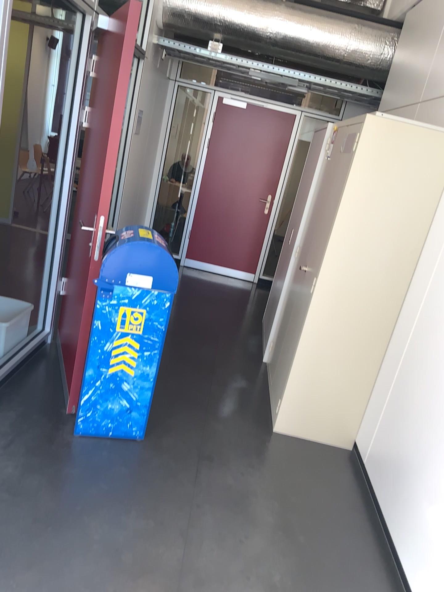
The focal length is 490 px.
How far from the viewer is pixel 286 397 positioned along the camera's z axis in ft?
9.84

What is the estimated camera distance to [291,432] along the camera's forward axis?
305 centimetres

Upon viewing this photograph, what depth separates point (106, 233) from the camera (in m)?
2.43

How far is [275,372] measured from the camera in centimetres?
358

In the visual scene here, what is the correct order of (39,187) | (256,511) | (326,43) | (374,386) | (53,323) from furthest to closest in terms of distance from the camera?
(326,43) → (53,323) → (39,187) → (374,386) → (256,511)

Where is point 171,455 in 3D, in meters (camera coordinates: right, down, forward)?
(-0.27, 0.85, 2.60)

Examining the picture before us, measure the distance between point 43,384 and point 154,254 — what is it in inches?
47.3

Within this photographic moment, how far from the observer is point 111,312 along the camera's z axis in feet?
7.87

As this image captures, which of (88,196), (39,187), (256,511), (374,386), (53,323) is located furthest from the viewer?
(53,323)

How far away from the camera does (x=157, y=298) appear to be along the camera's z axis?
242 centimetres

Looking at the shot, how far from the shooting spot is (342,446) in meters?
3.06

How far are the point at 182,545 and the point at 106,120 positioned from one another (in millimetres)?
1921

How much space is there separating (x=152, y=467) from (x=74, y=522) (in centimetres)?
52

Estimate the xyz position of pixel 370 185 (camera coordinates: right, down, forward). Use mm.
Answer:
(779, -579, 2623)

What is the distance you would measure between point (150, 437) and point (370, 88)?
11.9ft

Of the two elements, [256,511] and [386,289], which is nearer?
[256,511]

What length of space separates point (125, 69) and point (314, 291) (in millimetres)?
1512

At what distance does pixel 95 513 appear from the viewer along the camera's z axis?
83.0 inches

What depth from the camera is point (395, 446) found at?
2.43 meters

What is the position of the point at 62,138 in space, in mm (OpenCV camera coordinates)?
(-992, -961, 3057)

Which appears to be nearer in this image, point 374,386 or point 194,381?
point 374,386

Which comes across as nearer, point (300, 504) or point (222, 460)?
point (300, 504)

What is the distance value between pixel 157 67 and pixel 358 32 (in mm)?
1918
